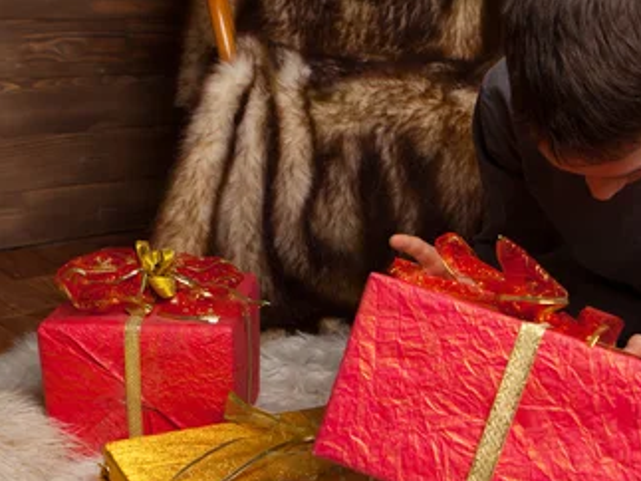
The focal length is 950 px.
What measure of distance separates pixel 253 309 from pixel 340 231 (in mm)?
424

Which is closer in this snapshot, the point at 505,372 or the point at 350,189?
the point at 505,372

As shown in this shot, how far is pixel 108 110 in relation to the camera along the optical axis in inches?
87.9

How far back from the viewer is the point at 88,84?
2184 mm

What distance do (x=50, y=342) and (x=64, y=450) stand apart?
14 cm

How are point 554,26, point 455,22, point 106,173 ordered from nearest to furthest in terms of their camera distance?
point 554,26, point 455,22, point 106,173

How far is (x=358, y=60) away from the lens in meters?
1.85

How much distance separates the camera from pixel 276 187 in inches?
66.6

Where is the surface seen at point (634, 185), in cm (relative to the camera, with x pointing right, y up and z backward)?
(34, 6, -103)

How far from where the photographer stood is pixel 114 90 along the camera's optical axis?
7.31 feet

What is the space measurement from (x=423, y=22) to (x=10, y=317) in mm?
959

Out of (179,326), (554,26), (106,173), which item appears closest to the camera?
(554,26)

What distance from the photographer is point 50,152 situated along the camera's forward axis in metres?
2.17

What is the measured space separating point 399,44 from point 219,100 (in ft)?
1.35

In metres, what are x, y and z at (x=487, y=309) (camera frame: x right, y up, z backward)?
(0.14, -0.06, -0.77)

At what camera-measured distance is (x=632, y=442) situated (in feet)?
2.37

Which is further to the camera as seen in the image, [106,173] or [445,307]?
[106,173]

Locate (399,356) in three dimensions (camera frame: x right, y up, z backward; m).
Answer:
(0.07, -0.09, -0.77)

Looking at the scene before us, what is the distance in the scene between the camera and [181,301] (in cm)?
126

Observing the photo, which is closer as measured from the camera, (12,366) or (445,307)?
(445,307)

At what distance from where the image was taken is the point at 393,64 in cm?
183

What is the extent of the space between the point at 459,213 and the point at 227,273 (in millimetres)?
527

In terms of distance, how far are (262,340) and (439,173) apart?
0.43 metres
